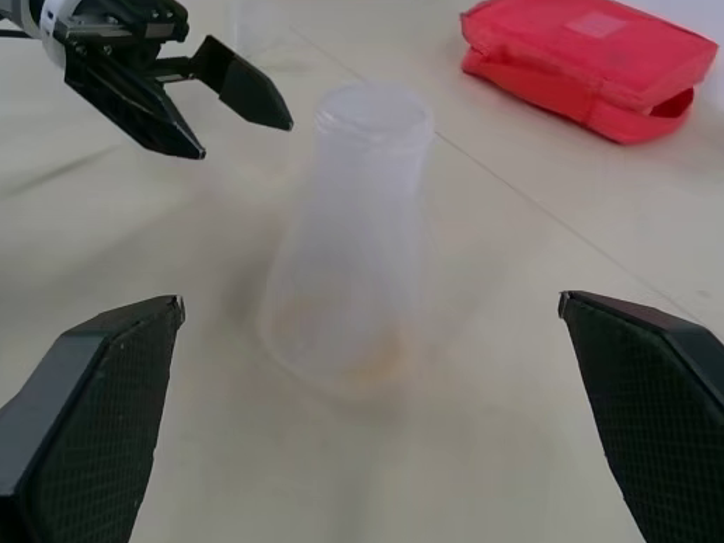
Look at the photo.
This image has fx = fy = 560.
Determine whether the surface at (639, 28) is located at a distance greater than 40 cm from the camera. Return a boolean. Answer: True
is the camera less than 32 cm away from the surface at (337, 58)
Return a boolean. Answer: False
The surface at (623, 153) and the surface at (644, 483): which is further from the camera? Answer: Between the surface at (623, 153) and the surface at (644, 483), the one lying at greater depth is the surface at (623, 153).
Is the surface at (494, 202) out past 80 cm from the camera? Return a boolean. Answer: False
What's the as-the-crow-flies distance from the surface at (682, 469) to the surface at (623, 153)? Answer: The surface at (623, 153) lies at a distance from the surface at (682, 469) of about 55.7 cm.
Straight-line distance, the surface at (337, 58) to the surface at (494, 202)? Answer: As the crow flies, the surface at (337, 58) to the surface at (494, 202) is 29.0 cm.
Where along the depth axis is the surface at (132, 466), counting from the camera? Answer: In camera coordinates, the surface at (132, 466) has a depth of 7.7 cm.
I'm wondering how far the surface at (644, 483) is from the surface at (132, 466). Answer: Going straight from the surface at (132, 466) to the surface at (644, 483) covers 7.1 cm.
